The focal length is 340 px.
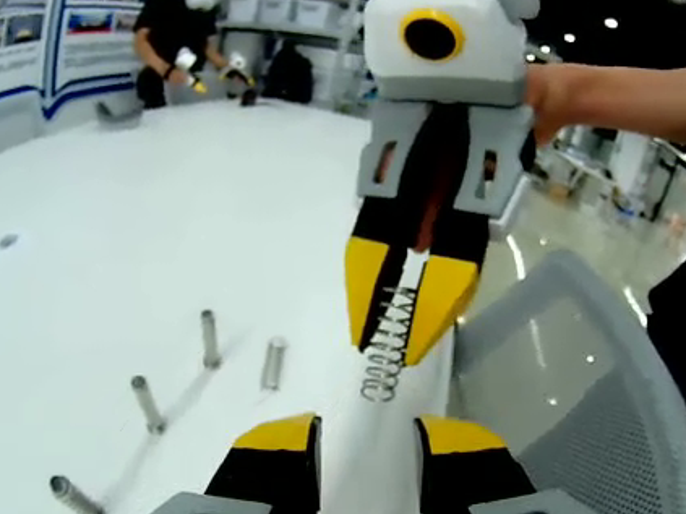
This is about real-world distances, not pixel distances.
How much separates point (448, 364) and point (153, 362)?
285 millimetres

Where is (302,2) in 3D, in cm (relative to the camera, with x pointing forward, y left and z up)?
(203.3, 32.7, 188.2)

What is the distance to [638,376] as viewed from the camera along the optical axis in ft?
0.54

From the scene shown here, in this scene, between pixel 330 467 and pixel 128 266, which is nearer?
pixel 330 467

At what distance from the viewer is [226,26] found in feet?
6.98

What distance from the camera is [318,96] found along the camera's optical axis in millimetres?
2324

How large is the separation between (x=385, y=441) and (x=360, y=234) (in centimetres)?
18.3

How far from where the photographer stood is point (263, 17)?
216.4 cm

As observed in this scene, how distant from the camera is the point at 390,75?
147 mm

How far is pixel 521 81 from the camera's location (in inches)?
4.94

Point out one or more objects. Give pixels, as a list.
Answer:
- spring (388, 339)

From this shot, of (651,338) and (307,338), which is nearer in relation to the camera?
(651,338)

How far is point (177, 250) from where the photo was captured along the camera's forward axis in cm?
40.3

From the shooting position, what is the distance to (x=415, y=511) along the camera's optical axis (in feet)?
0.63

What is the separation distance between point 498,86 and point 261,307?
0.30m

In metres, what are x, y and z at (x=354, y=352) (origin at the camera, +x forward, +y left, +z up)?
(0.324, -0.010, -0.092)

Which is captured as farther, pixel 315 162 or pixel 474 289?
pixel 315 162

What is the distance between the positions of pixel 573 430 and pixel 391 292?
0.20m
